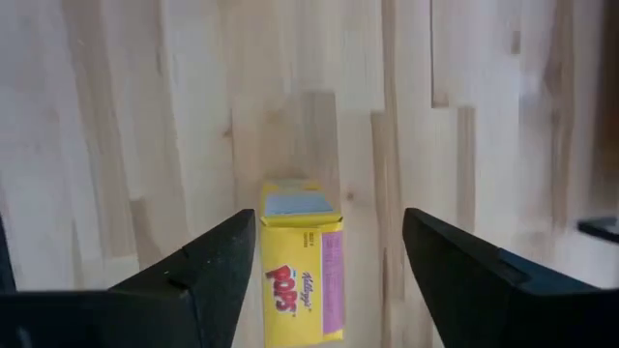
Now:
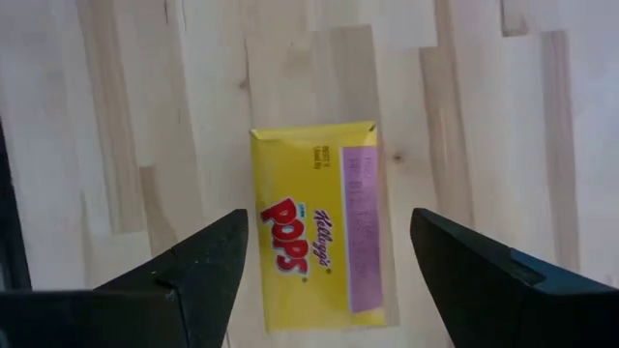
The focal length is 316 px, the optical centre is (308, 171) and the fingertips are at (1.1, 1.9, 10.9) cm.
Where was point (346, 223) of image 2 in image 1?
[322, 280]
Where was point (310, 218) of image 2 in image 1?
[299, 277]
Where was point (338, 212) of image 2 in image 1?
[318, 273]
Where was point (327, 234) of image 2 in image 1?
[310, 287]
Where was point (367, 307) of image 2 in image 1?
[332, 330]
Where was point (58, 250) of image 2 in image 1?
[49, 273]
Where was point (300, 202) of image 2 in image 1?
[293, 267]
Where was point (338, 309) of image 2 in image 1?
[314, 333]
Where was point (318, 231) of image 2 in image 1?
[304, 285]
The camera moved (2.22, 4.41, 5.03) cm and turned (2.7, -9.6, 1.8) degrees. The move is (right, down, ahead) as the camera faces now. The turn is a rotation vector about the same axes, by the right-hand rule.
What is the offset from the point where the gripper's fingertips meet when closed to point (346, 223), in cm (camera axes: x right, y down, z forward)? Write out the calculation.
Match in image 1: (322, 280)
Lens distortion: small
Without the rotation = (322, 280) rotated by (-2.7, 9.6, -1.8) degrees = (381, 298)
Parallax in y = 298 - 223 = 75 px
Pixels from centre = 298 - 171 = 127 px
Depth = (focal length * move down - pixels from centre * move ahead) / parallax = (316 * 4.41 - 127 * 5.03) / 75 = (1393.56 - 638.81) / 75 = 754.75 / 75 = 10.1 cm
Right of the camera = (x - centre x) * depth / focal length = (346 - 308) * 10.1 / 316 = 1.2 cm
Down from the camera = (y - centre y) * depth / focal length = (223 - 171) * 10.1 / 316 = 1.7 cm
From the fingertips = (right, down, depth) - fingertips = (1.2, 1.7, 10.1) - (1.1, 1.9, 10.9) = (0.1, -0.2, -0.8) cm
Between the fingers? yes
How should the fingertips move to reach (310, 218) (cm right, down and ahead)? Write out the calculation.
Match in image 1: (299, 277)
Lens distortion: small
Without the rotation = (299, 277) rotated by (-2.7, 9.6, -1.8) degrees = (356, 294)
Parallax in y = 294 - 218 = 76 px
Pixels from centre = 294 - 171 = 123 px
Depth = (focal length * move down - pixels from centre * move ahead) / parallax = (316 * 4.41 - 123 * 5.03) / 76 = (1393.56 - 618.69) / 76 = 774.87 / 76 = 10.2 cm
Right of the camera = (x - centre x) * depth / focal length = (310 - 308) * 10.2 / 316 = 0.1 cm
Down from the camera = (y - centre y) * depth / focal length = (218 - 171) * 10.2 / 316 = 1.5 cm
From the fingertips = (right, down, depth) - fingertips = (0.1, 1.5, 10.2) - (1.1, 1.9, 10.9) = (-1.0, -0.4, -0.7) cm
Between the fingers? yes
